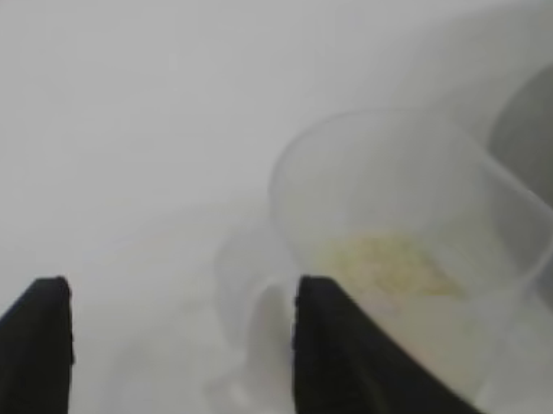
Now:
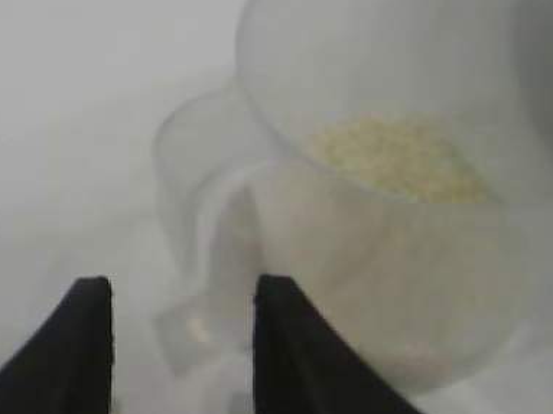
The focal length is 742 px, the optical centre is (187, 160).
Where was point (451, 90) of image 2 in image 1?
[433, 210]
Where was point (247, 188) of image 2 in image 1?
[277, 288]
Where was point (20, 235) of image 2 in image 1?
[103, 320]
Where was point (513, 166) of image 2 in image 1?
[481, 272]
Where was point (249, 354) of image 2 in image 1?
[279, 413]
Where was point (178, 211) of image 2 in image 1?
[223, 303]
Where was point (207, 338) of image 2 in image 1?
[247, 400]
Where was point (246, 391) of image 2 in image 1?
out of view
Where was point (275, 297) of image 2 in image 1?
on the gripper
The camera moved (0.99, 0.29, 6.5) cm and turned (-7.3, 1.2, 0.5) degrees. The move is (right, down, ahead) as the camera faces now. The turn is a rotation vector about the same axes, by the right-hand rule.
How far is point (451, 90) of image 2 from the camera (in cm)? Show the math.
In image 1: (433, 210)
Lens distortion: small
Without the rotation = (433, 210) rotated by (7.3, -1.2, -0.5) degrees = (416, 113)
Disparity in x = 416 - 451 = -35 px
Pixels from centre = 416 - 187 = 229 px
Depth = (focal length · move right - pixels from centre · move ahead) / disparity = (742 · 0.99 - 229 · 6.5) / (-35) = (734.58 - 1488.5) / (-35) = -753.92 / (-35) = 21.5 cm
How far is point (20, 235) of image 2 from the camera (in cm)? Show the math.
In image 1: (103, 320)
Lens distortion: small
Without the rotation = (103, 320) rotated by (7.3, -1.2, -0.5) degrees = (90, 224)
Disparity in x = 90 - 20 = 70 px
Pixels from centre = 90 - 187 = -97 px
Depth = (focal length · move right - pixels from centre · move ahead) / disparity = (742 · 0.99 - (-97) · 6.5) / 70 = (734.58 - (-630.5)) / 70 = 1365.08 / 70 = 19.5 cm
